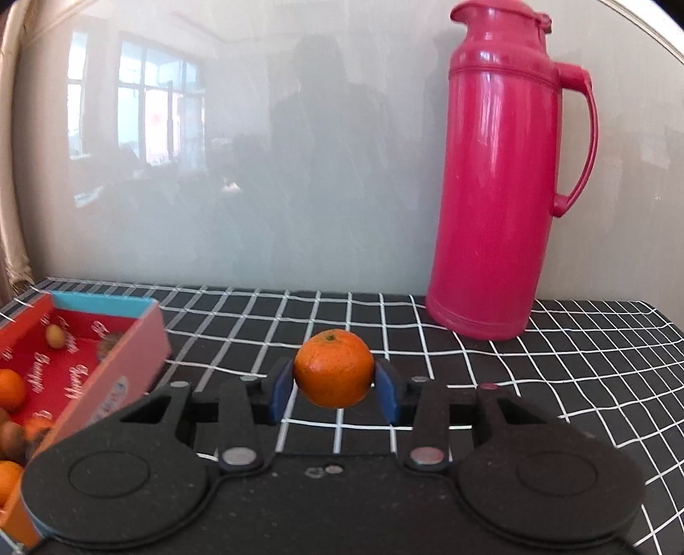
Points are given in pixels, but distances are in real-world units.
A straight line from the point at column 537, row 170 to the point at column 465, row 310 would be 16.3 cm long.
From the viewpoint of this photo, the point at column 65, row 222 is 42.4 cm away.
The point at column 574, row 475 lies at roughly 4.1 cm from the camera.
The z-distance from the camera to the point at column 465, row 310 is 31.6 cm.
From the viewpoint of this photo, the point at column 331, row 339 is 12.3 cm away.
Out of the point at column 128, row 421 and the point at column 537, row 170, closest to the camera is the point at column 128, row 421.
